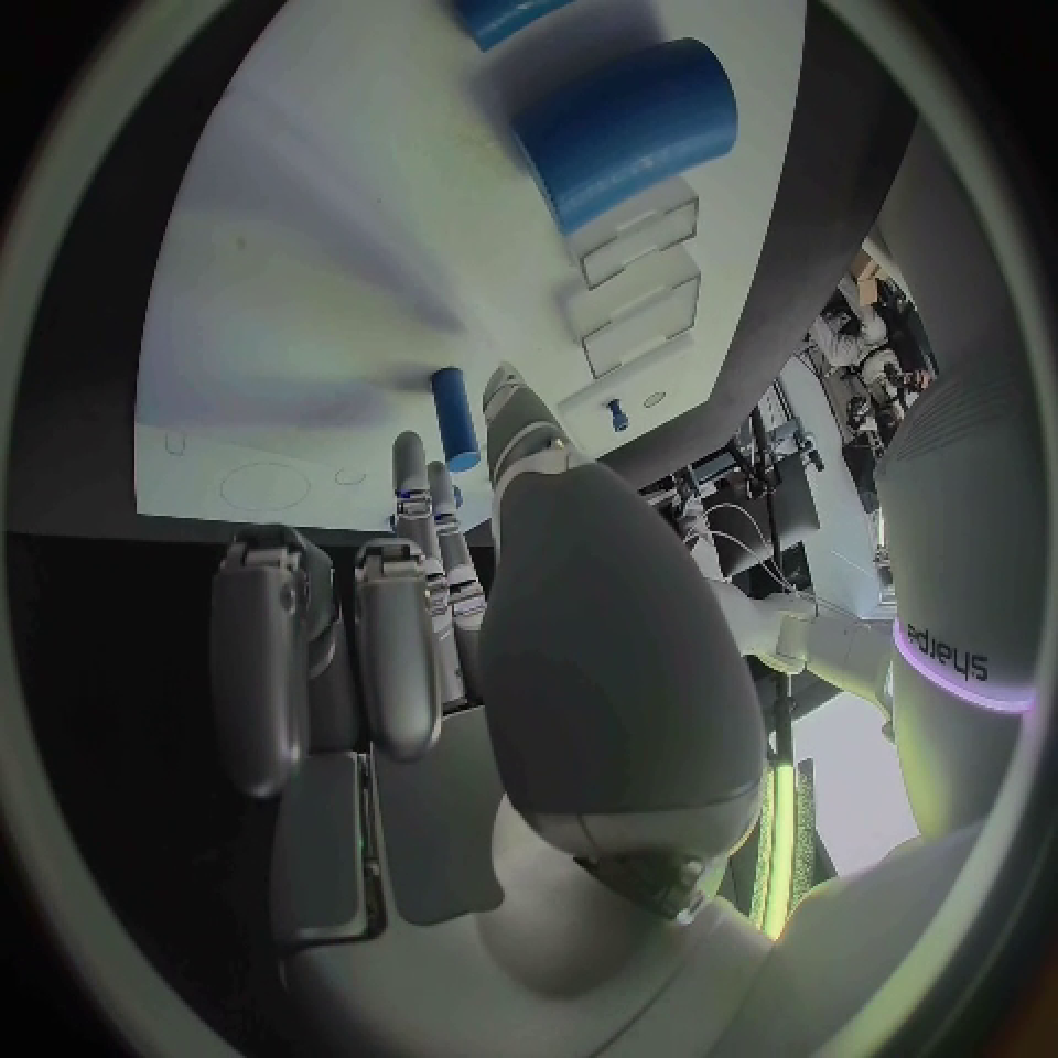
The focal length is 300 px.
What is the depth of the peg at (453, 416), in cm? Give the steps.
Real size ≈ 4.6 cm
Opposite edges: (444, 369), (465, 470)
Size in pixels = √((465 - 444)² + (470 - 369)²) = 103 px
Depth = focal length · real size / size in pixels = 300 · 4.6 / 103 = 13.4 cm
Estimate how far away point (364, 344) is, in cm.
10.8
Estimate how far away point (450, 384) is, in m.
0.137
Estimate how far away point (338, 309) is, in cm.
8.8
